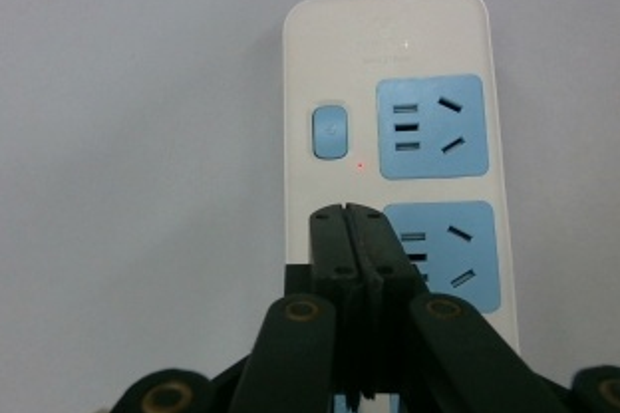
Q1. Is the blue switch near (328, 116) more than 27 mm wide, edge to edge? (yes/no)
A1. no

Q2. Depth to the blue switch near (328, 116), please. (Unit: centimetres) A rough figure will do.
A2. 15 cm

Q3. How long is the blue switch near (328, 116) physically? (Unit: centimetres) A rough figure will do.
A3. 2 cm

